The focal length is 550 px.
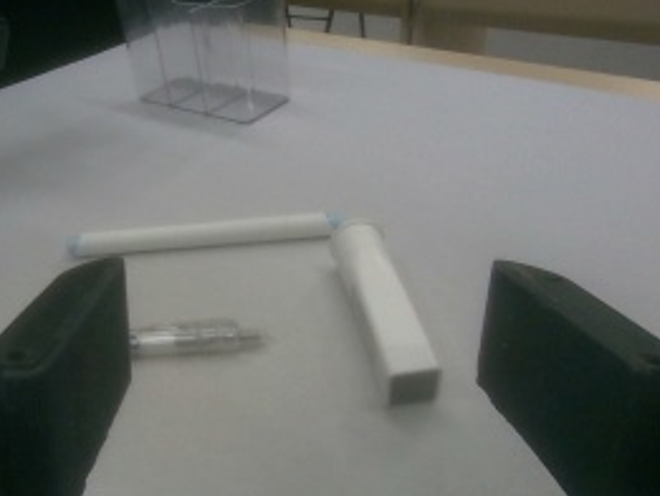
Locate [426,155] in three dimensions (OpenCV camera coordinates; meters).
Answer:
(0.060, -0.059, 0.367)

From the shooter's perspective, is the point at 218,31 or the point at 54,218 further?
the point at 218,31

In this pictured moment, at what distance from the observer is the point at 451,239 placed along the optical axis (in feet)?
0.965

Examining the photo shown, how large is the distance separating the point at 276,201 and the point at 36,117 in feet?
0.856

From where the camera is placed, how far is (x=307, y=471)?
0.614ft

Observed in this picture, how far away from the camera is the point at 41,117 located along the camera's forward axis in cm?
44.2

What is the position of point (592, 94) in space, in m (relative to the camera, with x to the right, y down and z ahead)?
(0.193, -0.114, 0.439)

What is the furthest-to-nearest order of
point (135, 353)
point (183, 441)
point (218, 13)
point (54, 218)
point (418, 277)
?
1. point (218, 13)
2. point (54, 218)
3. point (418, 277)
4. point (135, 353)
5. point (183, 441)

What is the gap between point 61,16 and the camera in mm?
644

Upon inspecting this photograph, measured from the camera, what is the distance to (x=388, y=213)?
314 mm

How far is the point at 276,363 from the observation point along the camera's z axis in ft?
0.743

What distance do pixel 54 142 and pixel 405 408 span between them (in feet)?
1.116

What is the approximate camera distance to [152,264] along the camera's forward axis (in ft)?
0.919

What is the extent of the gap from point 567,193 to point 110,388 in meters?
0.298

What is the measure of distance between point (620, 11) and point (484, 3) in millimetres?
349

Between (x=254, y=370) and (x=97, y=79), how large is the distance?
0.410 metres

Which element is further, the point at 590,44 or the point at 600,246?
the point at 590,44

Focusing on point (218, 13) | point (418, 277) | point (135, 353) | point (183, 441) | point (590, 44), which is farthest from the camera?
point (590, 44)

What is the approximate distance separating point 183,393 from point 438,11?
177.4 centimetres

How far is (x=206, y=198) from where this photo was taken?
33.2 centimetres

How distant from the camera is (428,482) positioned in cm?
18.5

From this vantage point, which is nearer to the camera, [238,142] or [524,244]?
[524,244]

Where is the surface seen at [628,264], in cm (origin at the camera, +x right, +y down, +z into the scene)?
(13.7, 0.8, 27.6)
